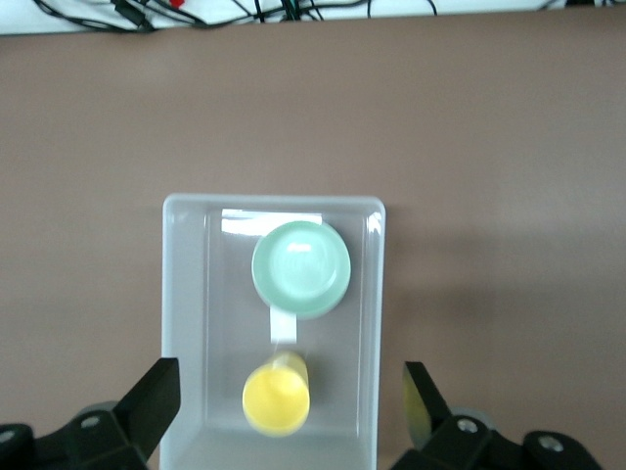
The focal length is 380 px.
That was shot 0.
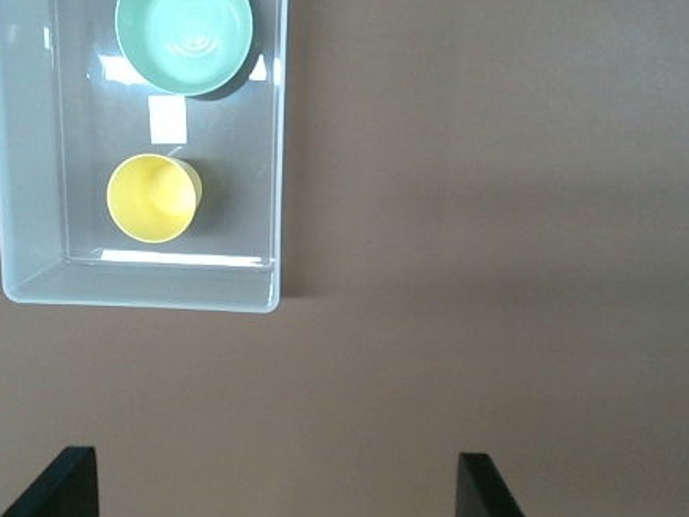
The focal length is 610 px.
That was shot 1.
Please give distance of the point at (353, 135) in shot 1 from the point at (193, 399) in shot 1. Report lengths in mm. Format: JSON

{"answer_mm": 325}

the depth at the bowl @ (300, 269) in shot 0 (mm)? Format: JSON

{"answer_mm": 509}

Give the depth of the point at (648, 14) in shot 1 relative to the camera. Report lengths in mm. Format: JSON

{"answer_mm": 575}

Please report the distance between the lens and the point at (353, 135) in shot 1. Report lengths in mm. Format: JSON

{"answer_mm": 592}

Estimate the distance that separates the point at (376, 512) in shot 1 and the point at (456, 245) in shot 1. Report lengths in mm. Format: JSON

{"answer_mm": 314}

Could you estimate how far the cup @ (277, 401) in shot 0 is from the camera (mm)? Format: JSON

{"answer_mm": 443}

